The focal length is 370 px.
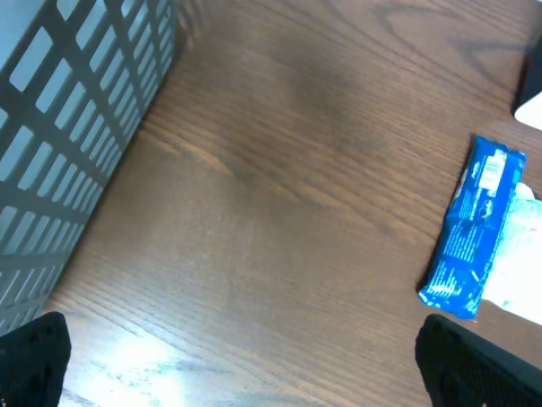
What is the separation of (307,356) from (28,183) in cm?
29.2

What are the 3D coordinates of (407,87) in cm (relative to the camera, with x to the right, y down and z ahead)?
(15.4, -13.2, 43.1)

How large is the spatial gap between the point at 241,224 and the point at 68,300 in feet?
0.593

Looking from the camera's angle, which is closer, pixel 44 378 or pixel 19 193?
pixel 44 378

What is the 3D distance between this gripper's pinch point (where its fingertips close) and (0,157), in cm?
13.9

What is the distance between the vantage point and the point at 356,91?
16.49 inches

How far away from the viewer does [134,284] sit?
1.131 ft

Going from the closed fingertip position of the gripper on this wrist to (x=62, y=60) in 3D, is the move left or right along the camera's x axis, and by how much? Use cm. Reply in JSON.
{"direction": "left", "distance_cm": 9.5}

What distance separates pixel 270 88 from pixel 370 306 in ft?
0.831

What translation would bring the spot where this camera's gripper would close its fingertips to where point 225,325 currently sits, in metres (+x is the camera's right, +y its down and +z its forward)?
(-0.036, 0.085, 0.260)

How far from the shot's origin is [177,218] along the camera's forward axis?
0.362 metres

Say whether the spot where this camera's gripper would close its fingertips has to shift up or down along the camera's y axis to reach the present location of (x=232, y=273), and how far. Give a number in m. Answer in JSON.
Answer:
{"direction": "down", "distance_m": 0.035}

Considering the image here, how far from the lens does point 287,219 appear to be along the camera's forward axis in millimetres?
383

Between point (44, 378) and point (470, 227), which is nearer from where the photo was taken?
point (44, 378)

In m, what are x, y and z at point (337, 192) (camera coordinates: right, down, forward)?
(0.069, -0.011, 0.397)

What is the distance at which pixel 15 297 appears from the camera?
24.8cm

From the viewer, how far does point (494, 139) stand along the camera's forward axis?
1.446 feet

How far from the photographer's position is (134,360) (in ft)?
1.097

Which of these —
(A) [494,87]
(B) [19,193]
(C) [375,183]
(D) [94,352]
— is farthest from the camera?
(A) [494,87]

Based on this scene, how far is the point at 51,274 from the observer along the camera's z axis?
0.303 metres

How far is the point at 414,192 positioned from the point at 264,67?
0.214 metres

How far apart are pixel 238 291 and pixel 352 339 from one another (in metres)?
0.126

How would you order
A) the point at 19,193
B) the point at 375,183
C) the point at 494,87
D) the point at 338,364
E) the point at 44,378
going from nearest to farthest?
the point at 44,378 → the point at 19,193 → the point at 338,364 → the point at 375,183 → the point at 494,87

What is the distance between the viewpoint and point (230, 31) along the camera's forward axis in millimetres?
404

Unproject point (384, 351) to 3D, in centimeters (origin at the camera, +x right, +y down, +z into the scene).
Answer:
(11.4, 15.0, 38.0)

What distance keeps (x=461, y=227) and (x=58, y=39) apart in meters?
0.388

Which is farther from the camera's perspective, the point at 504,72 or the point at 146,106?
the point at 504,72
